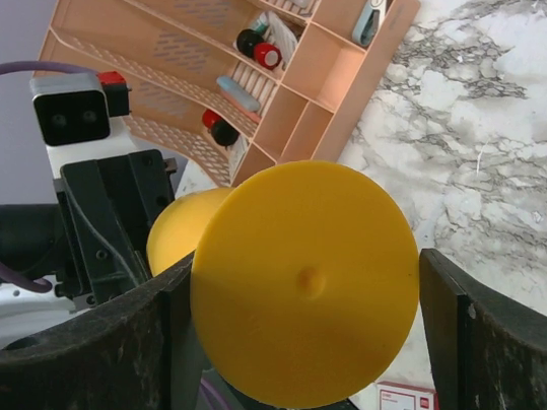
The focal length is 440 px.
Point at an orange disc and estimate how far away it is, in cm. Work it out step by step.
Pixel: (304, 295)
Opposite edges: (304, 161), (304, 407)
Apparent size = 407 − 161 = 246 px
Physical size ≈ 7.1 cm
Depth = focal length × physical size / apparent size = 440 × 7.1 / 246 = 12.7 cm
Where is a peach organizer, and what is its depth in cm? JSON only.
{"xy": [154, 9], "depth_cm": 63.6}
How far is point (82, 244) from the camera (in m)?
0.277
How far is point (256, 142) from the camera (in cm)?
55.3
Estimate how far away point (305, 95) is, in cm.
56.4
